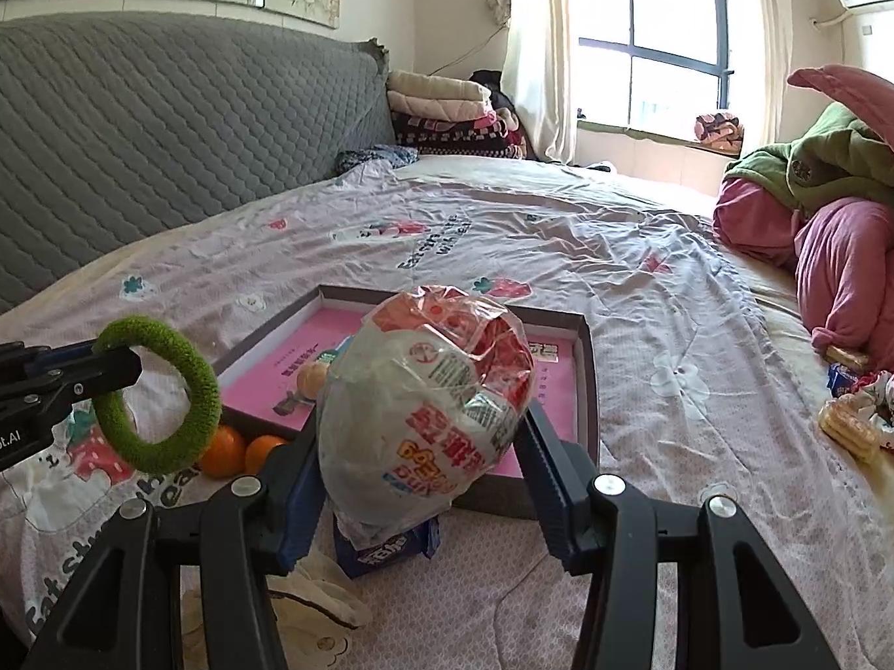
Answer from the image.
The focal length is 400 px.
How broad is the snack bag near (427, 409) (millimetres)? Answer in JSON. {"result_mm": 45}
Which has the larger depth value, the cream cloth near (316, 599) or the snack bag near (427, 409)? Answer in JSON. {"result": "cream cloth"}
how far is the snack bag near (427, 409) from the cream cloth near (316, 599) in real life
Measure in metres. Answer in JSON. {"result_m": 0.120}
